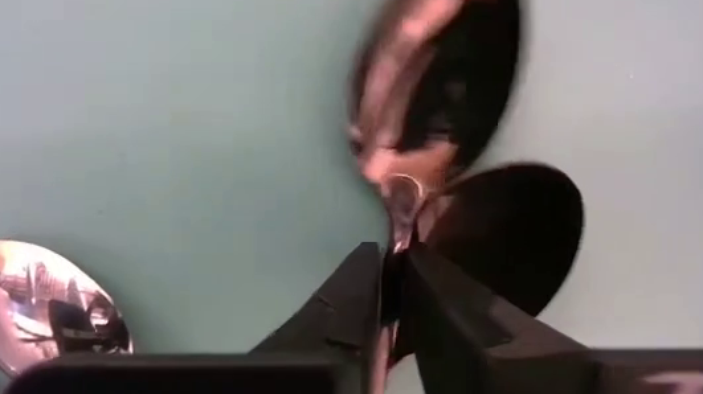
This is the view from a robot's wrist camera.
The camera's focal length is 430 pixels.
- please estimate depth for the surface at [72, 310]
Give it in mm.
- 108 millimetres
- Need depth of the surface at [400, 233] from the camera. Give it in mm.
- 114 millimetres
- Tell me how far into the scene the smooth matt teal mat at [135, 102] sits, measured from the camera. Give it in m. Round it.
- 0.10 metres
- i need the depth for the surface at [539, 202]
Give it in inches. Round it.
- 5 inches
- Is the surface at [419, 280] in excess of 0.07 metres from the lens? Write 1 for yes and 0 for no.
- 1
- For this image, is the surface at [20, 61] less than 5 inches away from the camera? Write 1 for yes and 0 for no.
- 1
